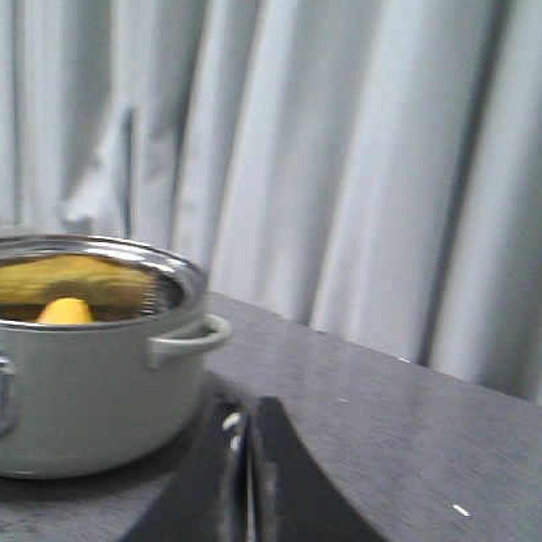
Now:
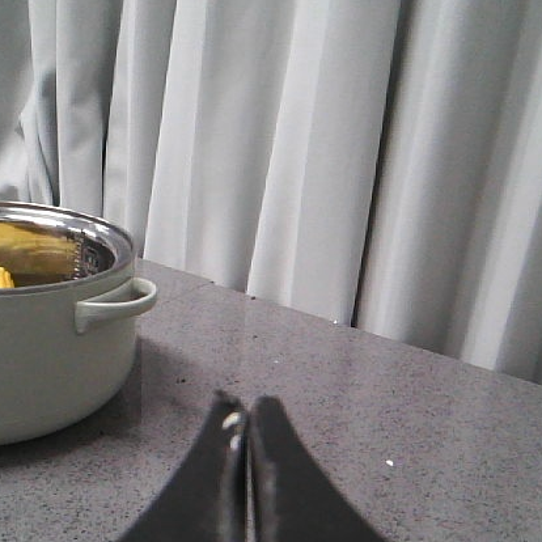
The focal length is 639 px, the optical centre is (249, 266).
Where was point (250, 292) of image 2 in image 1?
[317, 327]
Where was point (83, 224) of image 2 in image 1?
[157, 259]
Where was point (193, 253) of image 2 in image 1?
[261, 285]
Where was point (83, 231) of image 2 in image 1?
[157, 265]
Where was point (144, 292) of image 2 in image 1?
[214, 328]
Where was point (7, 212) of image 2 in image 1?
[86, 246]
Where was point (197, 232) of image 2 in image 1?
[264, 264]
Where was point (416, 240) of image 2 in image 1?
[492, 277]
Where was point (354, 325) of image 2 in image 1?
[424, 364]
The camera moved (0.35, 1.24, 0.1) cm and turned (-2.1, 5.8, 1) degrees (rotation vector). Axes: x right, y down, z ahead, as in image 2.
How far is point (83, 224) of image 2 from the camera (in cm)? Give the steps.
Match in image 1: (157, 259)
Lens distortion: small
Without the rotation = (157, 259) rotated by (2.1, -5.8, -1) degrees = (89, 237)
Parallax in y = 237 − 224 = 13 px
Pixels from centre = 237 − 266 = -29 px
Depth = (focal length × move down − pixels from centre × move ahead) / parallax = (639 × 1.24 − (-29) × 0.1) / 13 = (792.36 − (-2.9)) / 13 = 795.26 / 13 = 61.2 cm
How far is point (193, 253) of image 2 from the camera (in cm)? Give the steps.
Match in image 1: (261, 285)
Lens distortion: small
Without the rotation = (261, 285) rotated by (2.1, -5.8, -1) degrees = (196, 262)
Parallax in y = 262 − 253 = 9 px, too small to triangulate
Estimated depth ≈ 91.2 cm
